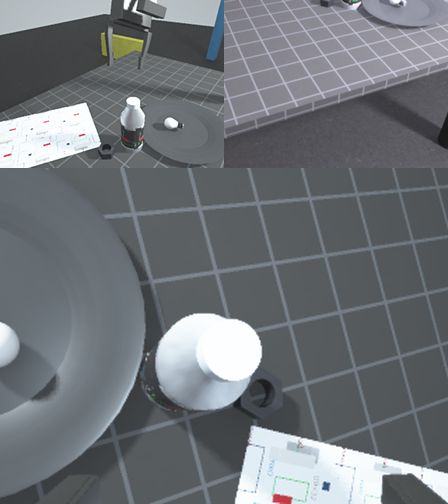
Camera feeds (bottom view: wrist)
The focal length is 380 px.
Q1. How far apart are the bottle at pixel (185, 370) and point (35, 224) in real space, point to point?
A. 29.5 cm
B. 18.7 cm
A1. B

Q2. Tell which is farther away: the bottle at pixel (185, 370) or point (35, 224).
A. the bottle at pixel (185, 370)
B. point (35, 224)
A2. B

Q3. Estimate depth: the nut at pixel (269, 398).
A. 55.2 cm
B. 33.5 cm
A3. B

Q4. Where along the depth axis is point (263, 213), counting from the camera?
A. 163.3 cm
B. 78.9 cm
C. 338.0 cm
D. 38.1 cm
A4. D

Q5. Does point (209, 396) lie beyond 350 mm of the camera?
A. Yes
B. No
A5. B

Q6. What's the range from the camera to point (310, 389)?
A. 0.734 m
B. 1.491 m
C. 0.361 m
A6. C

